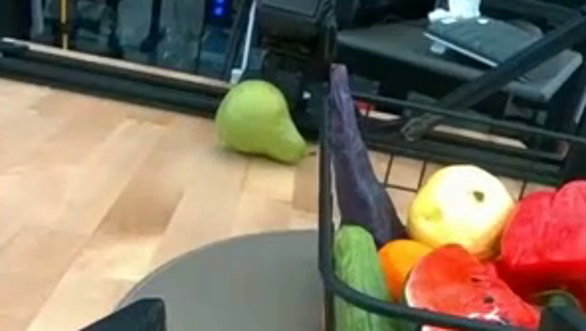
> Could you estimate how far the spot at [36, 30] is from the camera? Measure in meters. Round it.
Looks like 2.61m.
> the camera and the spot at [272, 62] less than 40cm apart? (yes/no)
no
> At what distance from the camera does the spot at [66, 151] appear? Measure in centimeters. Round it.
60cm, roughly.
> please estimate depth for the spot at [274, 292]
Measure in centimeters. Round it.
That's 44cm.
